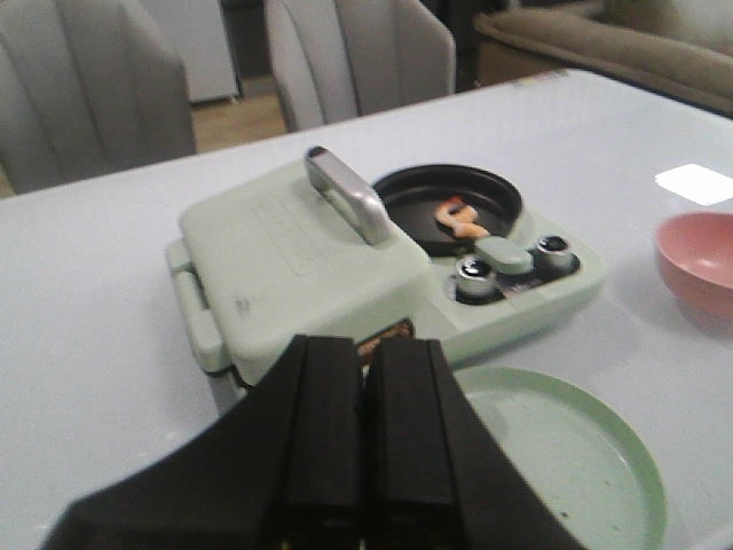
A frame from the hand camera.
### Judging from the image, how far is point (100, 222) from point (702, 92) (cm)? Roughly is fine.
140 centimetres

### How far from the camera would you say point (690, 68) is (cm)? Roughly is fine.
143 centimetres

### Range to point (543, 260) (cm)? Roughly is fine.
51 centimetres

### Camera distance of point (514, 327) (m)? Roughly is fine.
0.48 metres

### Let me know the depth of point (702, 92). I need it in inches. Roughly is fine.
55 inches

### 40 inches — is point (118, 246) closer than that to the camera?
yes

